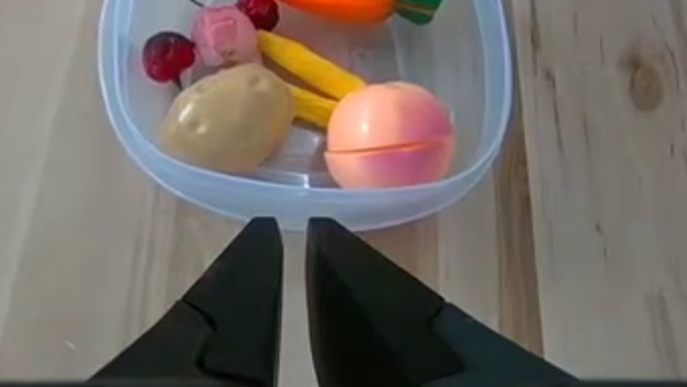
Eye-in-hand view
Input: please estimate depth for the spot at pixel [57, 333]
Output: 25.8 centimetres
Input: Please tell me the depth of the spot at pixel [163, 183] as seen from the camera.
Output: 28.9 centimetres
Input: Could you check which is nearer to the camera, the spot at pixel [225, 317] or the spot at pixel [94, 242]?
Output: The spot at pixel [225, 317]
Input: Looking at this photo, what's the depth of the spot at pixel [600, 179]?
Output: 33.6 centimetres
Input: Is the gap between the camera and the spot at pixel [681, 59] smaller than 20 centimetres?
Output: No
Input: How far off is the spot at pixel [428, 321] from whoever took this picture?
Output: 7.3 centimetres
Input: How long would a straight line from the spot at pixel [681, 59] to the spot at pixel [225, 317] be?
Output: 36.8 centimetres
